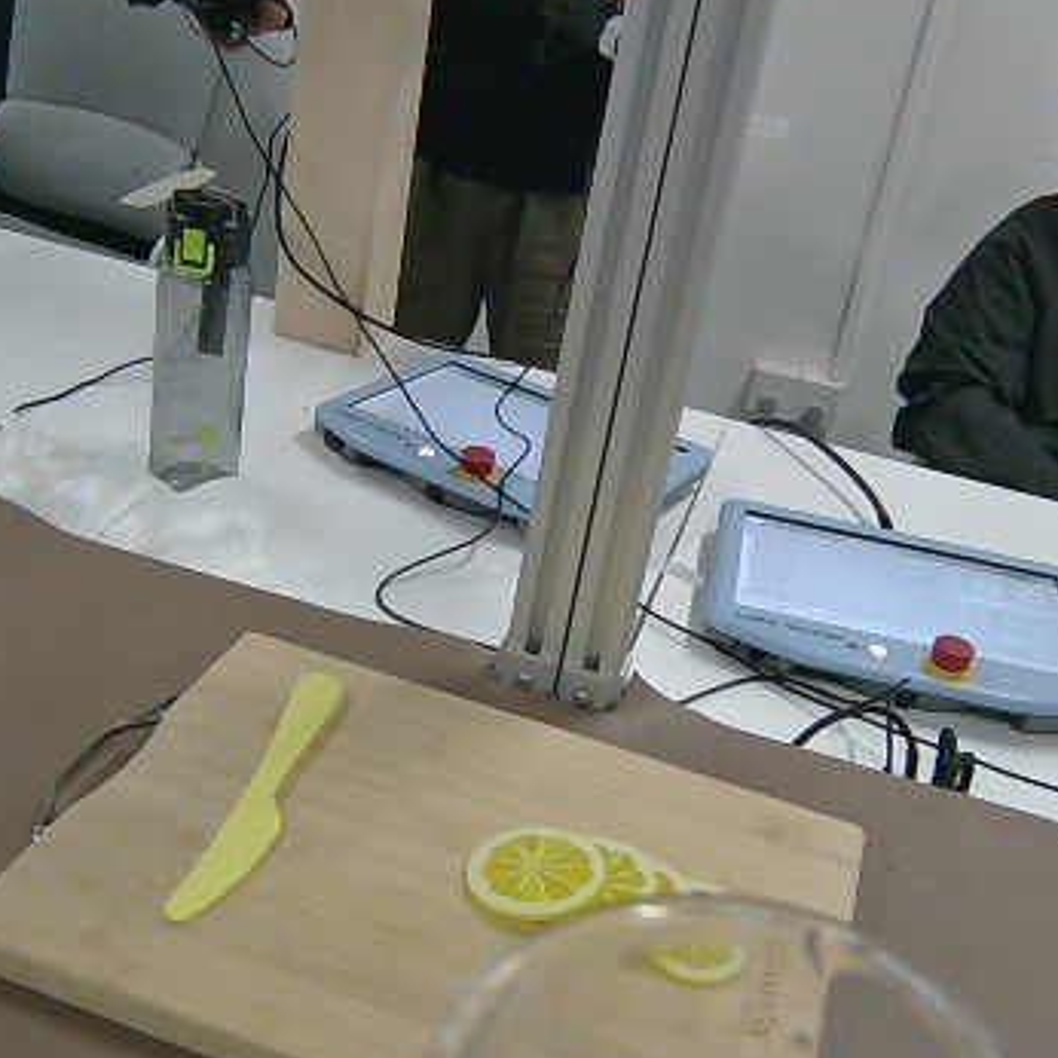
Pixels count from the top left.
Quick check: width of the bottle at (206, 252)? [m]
Roughly 0.064 meters
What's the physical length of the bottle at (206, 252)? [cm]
Roughly 22.2 centimeters
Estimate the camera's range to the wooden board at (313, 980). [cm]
Roughly 54.0 centimeters
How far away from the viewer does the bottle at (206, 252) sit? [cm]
Roughly 100.0 centimeters
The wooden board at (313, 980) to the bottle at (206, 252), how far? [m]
Roughly 0.604 meters
